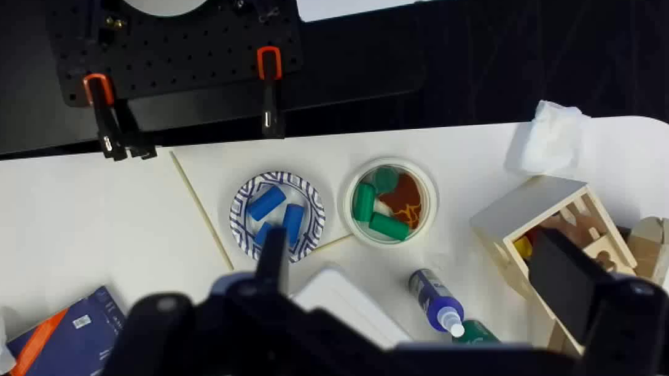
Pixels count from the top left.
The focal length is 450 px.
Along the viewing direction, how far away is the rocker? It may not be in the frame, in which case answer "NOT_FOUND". NOT_FOUND
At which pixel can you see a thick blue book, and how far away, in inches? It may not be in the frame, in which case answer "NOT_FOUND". column 71, row 353, 27.9 inches
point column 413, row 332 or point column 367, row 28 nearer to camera Point column 367, row 28.
